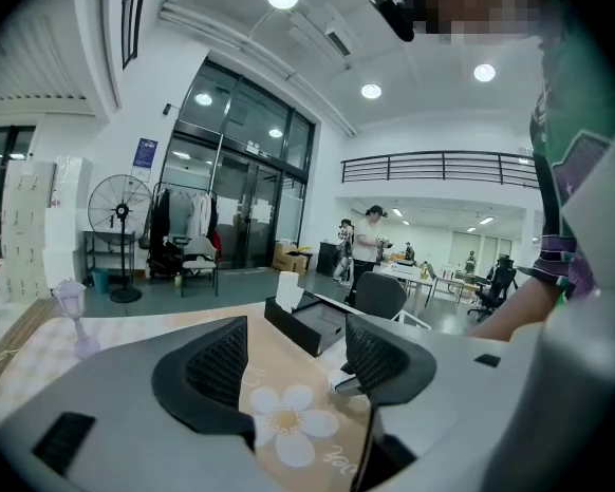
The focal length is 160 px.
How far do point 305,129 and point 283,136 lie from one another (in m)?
1.04

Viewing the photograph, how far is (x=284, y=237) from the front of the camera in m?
4.45

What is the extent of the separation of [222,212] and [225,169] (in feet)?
3.00

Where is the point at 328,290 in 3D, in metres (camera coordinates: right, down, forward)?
(0.435, 0.942, 3.291)

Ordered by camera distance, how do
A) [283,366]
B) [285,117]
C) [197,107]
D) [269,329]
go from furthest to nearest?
[285,117], [197,107], [269,329], [283,366]

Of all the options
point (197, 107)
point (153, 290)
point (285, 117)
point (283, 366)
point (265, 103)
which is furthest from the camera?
point (285, 117)

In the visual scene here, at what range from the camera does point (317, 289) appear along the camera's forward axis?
324.2 centimetres

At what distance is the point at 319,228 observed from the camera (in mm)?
4984

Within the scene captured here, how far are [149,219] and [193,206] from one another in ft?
2.38

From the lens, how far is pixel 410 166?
153.53 inches

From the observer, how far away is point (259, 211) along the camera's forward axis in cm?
367.0

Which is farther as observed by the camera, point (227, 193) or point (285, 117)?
point (285, 117)

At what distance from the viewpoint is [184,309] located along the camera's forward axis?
1.53m

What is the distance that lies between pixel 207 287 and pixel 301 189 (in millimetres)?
3646

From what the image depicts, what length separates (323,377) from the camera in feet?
1.09

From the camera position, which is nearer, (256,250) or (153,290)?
(153,290)

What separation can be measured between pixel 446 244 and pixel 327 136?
6.46 meters

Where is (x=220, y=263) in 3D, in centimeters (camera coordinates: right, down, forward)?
(-188.6, 39.1, 318.7)

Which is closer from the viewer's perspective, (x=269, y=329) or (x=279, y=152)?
(x=269, y=329)

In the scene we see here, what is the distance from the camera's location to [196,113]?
213.3 centimetres

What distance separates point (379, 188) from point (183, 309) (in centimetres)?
537.1

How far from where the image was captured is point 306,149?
451.4 centimetres

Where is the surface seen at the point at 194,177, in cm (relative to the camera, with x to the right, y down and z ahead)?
(-211.1, -128.2, 246.6)
